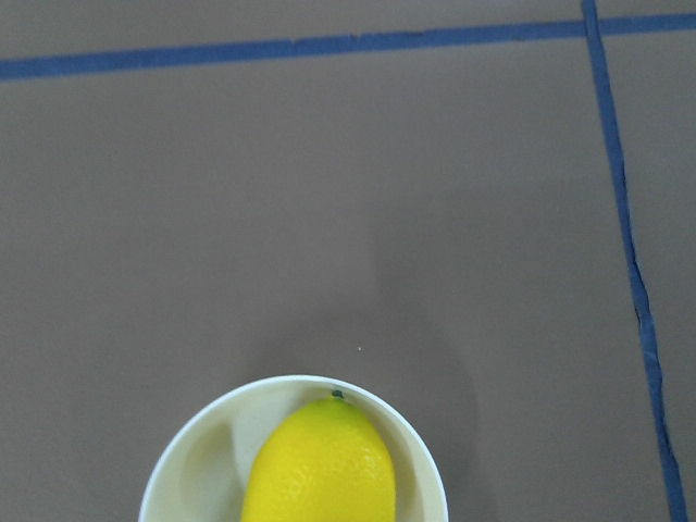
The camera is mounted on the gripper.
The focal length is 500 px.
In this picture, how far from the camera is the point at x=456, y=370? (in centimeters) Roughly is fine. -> 25 cm.
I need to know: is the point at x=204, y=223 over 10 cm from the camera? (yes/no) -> Yes.
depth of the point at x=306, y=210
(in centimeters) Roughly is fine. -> 25 cm.
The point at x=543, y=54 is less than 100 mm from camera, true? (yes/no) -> No.
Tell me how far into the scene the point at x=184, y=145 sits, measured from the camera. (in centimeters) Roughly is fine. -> 24 cm.
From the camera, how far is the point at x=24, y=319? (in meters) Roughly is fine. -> 0.23 m.
